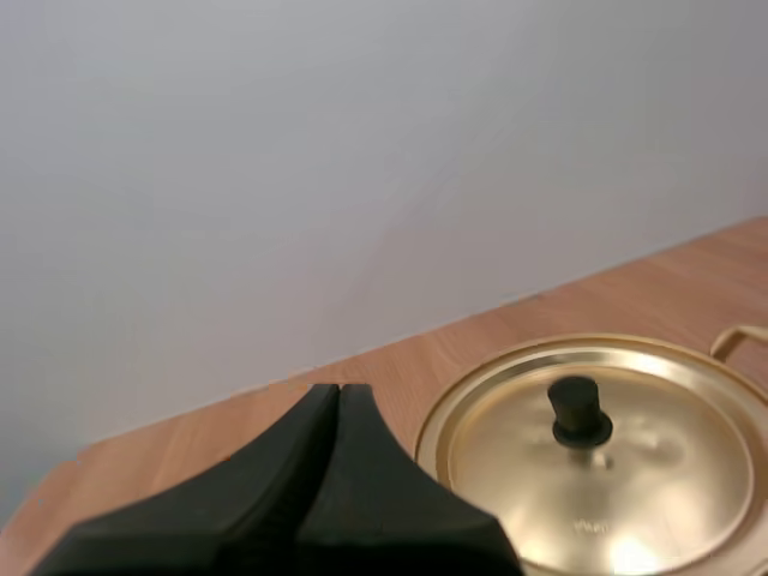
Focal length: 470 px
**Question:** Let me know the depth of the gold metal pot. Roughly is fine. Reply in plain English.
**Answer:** Estimated at 207 millimeters.

